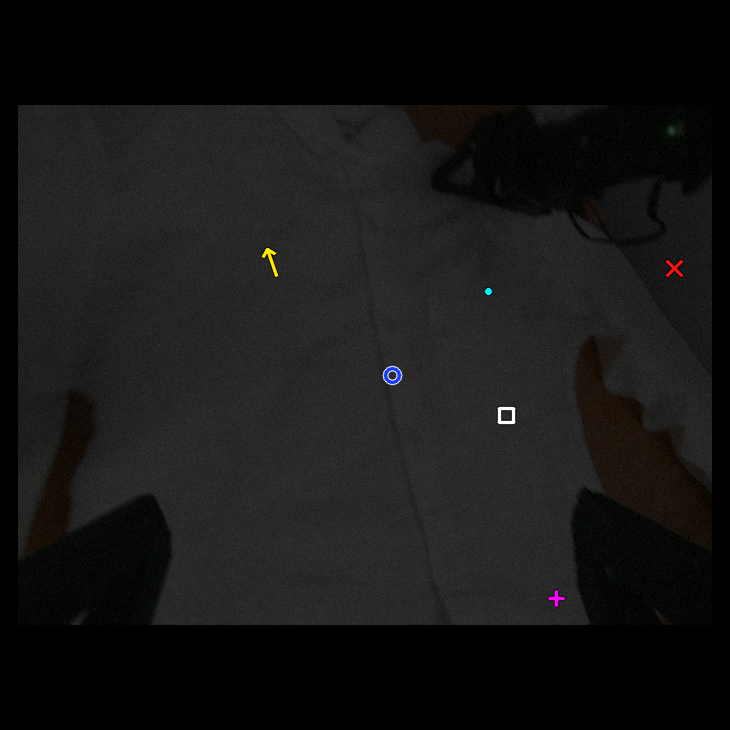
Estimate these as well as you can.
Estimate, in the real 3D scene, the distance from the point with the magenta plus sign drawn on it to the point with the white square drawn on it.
Around 14.1 centimetres, point to point.
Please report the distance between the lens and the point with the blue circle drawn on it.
I'd say 30.5 centimetres.
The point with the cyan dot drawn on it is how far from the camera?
Close to 39.7 centimetres.
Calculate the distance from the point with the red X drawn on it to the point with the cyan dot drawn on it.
~42.2 centimetres
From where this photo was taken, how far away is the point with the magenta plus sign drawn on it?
About 31.4 centimetres.
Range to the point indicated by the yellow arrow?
The camera is 28.0 centimetres from the point indicated by the yellow arrow.
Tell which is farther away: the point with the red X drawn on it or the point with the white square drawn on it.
Probably the point with the red X drawn on it.
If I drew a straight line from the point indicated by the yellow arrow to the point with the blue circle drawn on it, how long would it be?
Around 12.1 centimetres.
